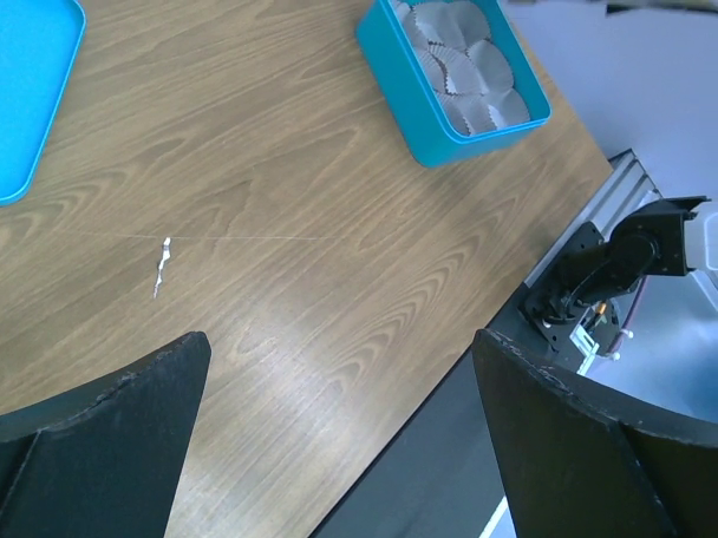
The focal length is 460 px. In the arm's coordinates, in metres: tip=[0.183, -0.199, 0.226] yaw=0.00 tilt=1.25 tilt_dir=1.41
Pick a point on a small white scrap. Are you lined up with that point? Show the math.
Small white scrap: at (168, 241)
Going straight down, the gripper lands at: (206, 399)
Error right in the picture ≈ -0.041 m
Error up in the picture ≈ 0.118 m
Picture right, in the arm's axes = (cos(yaw), sin(yaw)) = (cos(0.00), sin(0.00)) = (1.000, 0.000)
Picture up, in the arm's axes = (-sin(yaw), cos(yaw)) = (0.000, 1.000)
Move = error right × picture right + error up × picture up = -0.041 × (1.000, 0.000) + 0.118 × (0.000, 1.000) = (-0.041, 0.118) m
Target = tip + move = (0.183, -0.199) + (-0.041, 0.118) = (0.142, -0.081) m
Distance to move = √((-0.041)² + 0.118²) = 0.125 m
Lined up (within 0.02 m)? 0.125 ≥ 0.02, so no
